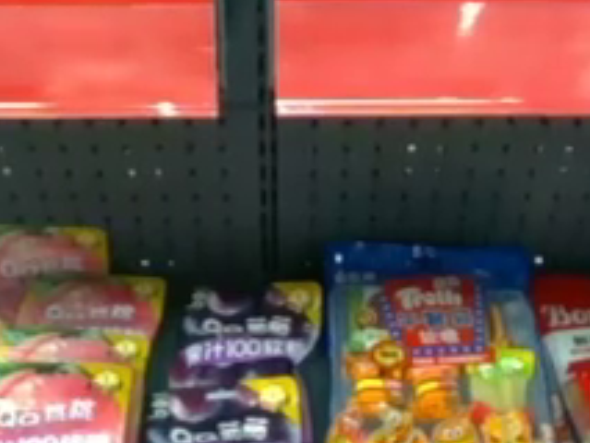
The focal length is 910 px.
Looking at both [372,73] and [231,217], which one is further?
[231,217]

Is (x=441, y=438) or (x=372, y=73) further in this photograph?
(x=441, y=438)

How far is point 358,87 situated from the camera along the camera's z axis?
0.28 m

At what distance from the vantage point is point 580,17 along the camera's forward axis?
0.919 ft

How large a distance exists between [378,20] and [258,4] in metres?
0.04

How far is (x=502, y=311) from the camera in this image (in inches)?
26.91

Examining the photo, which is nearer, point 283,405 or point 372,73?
point 372,73

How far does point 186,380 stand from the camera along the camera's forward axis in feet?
2.17

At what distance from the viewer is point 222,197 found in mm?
717

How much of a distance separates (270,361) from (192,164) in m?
0.16

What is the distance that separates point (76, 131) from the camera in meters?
0.67

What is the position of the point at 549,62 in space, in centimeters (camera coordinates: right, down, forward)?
(8.0, -5.0, 28.4)

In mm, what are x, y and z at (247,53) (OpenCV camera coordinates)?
(-15, -54, 294)

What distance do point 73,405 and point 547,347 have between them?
1.158 ft

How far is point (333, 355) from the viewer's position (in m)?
0.65

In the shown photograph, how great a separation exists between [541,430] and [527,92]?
0.38m

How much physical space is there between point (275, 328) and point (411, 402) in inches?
5.06

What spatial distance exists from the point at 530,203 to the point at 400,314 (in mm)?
151

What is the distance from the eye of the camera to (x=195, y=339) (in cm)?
69.0

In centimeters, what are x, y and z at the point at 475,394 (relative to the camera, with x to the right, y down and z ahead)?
(12.8, 12.3, 62.9)

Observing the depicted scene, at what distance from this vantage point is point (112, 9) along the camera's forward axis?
10.99 inches
